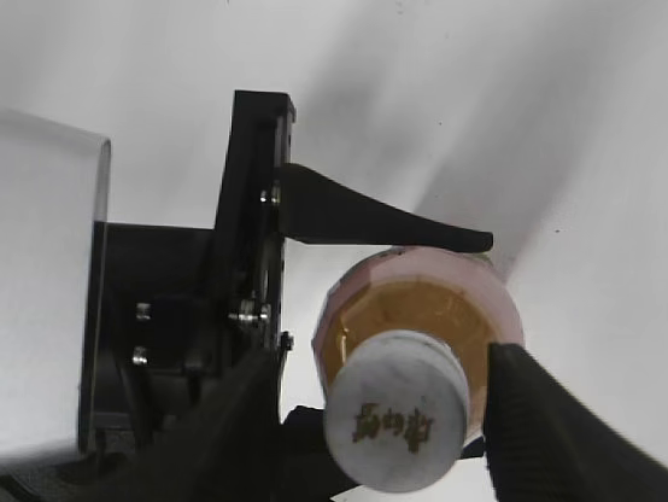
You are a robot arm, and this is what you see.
So the gripper opens to 2 in. Is the white cap at (398, 398) narrow enough for it? Answer yes or no.
=> Yes
What should the robot do to move the bottle at (411, 320) to where the white cap at (398, 398) is? Give the distances along the camera's left/right, up/down and forward/back.
=> 0.2 in left, 0.5 in down and 1.5 in back
